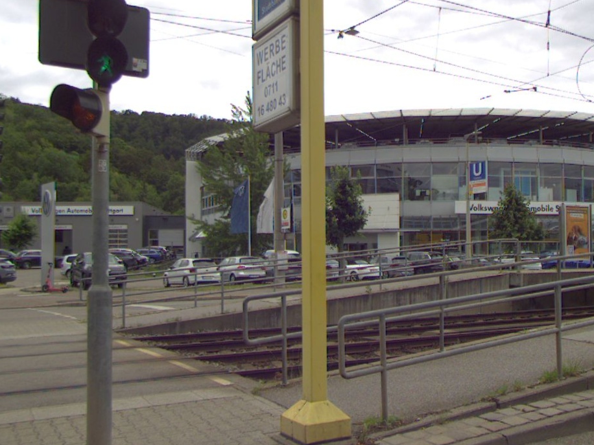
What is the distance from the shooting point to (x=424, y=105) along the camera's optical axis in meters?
52.3

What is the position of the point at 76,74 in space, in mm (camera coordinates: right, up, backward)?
(-1360, 878, -3992)

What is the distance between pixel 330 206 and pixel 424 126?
32278 millimetres

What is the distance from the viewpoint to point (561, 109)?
53.4 metres

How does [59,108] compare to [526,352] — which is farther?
[526,352]

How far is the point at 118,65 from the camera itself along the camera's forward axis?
4.15 m

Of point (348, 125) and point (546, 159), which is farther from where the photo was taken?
point (348, 125)

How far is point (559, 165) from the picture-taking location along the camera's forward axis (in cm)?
5445

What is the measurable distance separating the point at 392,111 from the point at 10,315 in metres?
43.1

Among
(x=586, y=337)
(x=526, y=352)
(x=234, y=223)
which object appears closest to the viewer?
(x=526, y=352)

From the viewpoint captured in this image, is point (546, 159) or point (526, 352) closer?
point (526, 352)

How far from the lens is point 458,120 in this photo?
58.8 m

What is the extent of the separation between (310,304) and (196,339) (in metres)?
6.25

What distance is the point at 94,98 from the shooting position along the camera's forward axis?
4.08 m

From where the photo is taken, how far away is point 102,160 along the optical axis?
4.18m

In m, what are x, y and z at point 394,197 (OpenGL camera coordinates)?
(7.91, 1.94, -51.63)

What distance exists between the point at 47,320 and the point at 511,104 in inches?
1803

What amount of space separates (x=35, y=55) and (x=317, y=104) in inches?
79.6

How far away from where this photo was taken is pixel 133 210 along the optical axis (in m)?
76.5

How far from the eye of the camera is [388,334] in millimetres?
11426

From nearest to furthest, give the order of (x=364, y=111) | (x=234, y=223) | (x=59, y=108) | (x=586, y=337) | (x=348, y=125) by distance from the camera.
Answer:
(x=59, y=108), (x=586, y=337), (x=234, y=223), (x=364, y=111), (x=348, y=125)

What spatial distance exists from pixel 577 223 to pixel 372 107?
107ft

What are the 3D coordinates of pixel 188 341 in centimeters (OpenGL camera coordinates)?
(-178, -188, -1051)
